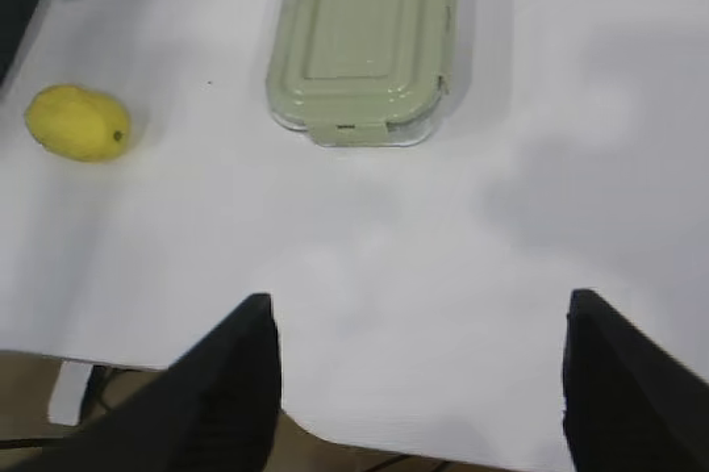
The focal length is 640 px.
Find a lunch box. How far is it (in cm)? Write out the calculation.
Pixel: (365, 34)
Opposite edges: (275, 32), (456, 41)
Span in the image = sqrt((456 - 275)^2 + (41 - 32)^2) = 181 px
True span ≈ 10.9 cm
Depth = focal length * true span / span in the image = 640 * 10.9 / 181 = 38.5 cm
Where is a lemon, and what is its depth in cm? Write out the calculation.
Pixel: (78, 122)
Opposite edges: (69, 158), (87, 88)
Span in the image = sqrt((87 - 69)^2 + (158 - 88)^2) = 72 px
True span ≈ 4.6 cm
Depth = focal length * true span / span in the image = 640 * 4.6 / 72 = 40.9 cm
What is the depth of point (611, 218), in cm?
36.3
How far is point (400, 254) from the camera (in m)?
0.37
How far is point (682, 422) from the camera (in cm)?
7.7
